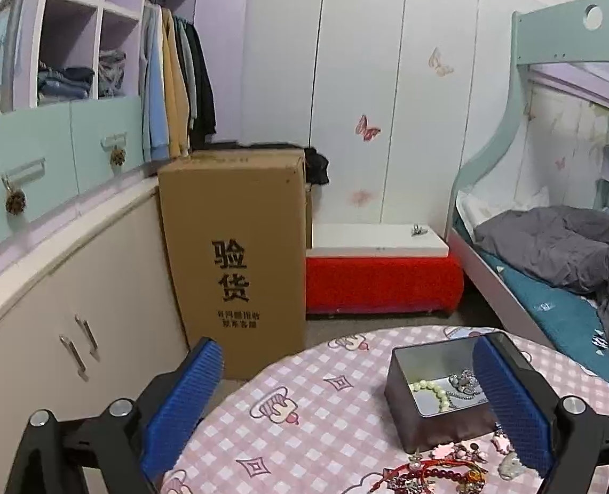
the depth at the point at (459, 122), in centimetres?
145
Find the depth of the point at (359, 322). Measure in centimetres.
154
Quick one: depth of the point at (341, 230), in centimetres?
159
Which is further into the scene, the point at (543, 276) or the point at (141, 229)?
point at (543, 276)
